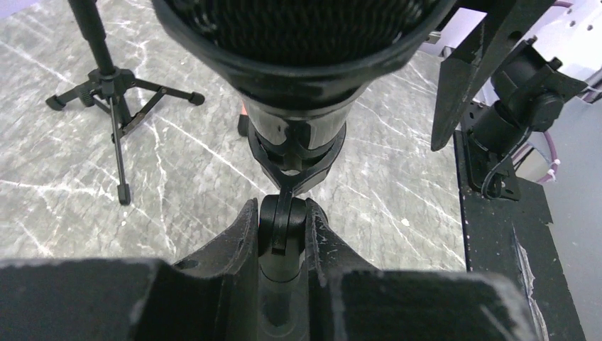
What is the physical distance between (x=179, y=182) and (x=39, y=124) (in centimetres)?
18.3

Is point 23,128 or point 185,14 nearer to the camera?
point 185,14

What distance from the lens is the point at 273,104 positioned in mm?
77

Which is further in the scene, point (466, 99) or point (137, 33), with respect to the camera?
point (137, 33)

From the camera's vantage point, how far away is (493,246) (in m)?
0.363

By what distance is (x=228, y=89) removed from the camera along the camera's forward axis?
0.449 meters

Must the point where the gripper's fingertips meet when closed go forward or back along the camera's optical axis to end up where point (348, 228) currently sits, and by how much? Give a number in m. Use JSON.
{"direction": "forward", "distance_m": 0.194}

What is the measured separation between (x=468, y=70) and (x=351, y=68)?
0.175 m

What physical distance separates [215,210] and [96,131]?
0.180 metres

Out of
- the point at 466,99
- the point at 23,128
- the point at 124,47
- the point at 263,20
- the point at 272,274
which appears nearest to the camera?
the point at 263,20

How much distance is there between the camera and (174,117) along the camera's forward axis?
15.67 inches

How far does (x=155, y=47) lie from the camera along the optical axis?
0.480m

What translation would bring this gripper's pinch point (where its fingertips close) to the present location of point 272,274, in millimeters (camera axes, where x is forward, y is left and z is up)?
(-13, 6, -28)

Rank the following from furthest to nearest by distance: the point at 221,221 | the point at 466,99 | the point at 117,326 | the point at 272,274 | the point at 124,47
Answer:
the point at 124,47 → the point at 221,221 → the point at 466,99 → the point at 272,274 → the point at 117,326

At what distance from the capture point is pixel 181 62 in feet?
1.538

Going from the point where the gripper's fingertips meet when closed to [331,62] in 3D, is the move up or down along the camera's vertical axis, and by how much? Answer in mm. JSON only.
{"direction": "up", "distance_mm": 40}

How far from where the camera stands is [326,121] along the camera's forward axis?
102 mm

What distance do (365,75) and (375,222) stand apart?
1.011 ft

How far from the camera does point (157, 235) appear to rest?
0.300 meters

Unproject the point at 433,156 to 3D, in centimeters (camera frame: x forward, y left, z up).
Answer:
(44.1, -19.2, 2.3)

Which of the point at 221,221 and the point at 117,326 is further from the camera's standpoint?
the point at 221,221

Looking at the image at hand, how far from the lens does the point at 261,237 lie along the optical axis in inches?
3.85

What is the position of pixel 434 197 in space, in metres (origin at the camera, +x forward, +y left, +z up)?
(0.395, -0.174, -0.032)

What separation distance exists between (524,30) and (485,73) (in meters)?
0.029

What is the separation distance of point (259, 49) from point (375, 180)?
1.152 feet

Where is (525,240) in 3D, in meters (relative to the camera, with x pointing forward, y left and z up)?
(0.372, -0.276, -0.083)

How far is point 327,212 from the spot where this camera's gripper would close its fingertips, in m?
0.209
